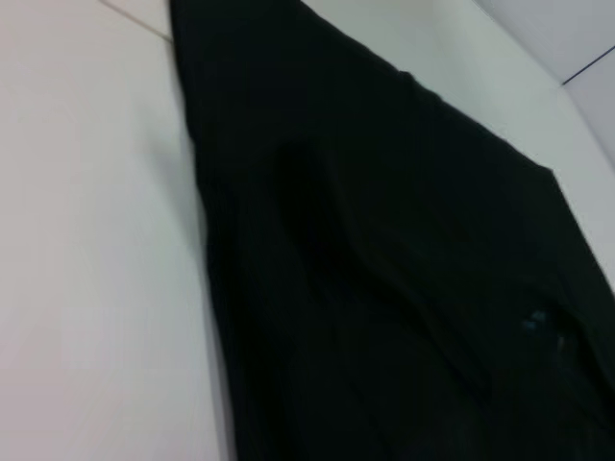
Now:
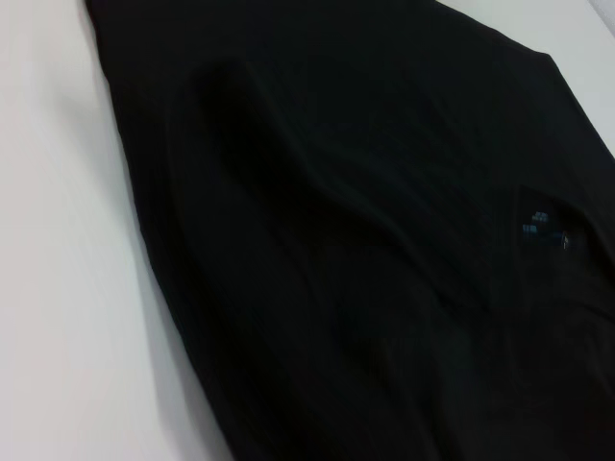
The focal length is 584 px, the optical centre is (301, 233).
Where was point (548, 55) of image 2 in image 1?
[551, 169]
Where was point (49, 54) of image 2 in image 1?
[149, 114]
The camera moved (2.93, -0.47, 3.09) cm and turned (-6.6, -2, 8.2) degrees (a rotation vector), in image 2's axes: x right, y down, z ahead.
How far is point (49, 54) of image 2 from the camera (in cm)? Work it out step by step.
Same point in image 1: (149, 114)
Lens distortion: small
Without the rotation = (149, 114) rotated by (6.6, 2, -8.2) degrees = (146, 66)
Disparity in x = 146 - 49 = 97 px
Pixels from centre = 146 - 301 = -155 px
Depth = (focal length · move right - pixels from centre · move ahead) / disparity = (584 · 2.93 - (-155) · 3.09) / 97 = (1711.12 - (-478.95)) / 97 = 2190.07 / 97 = 22.6 cm
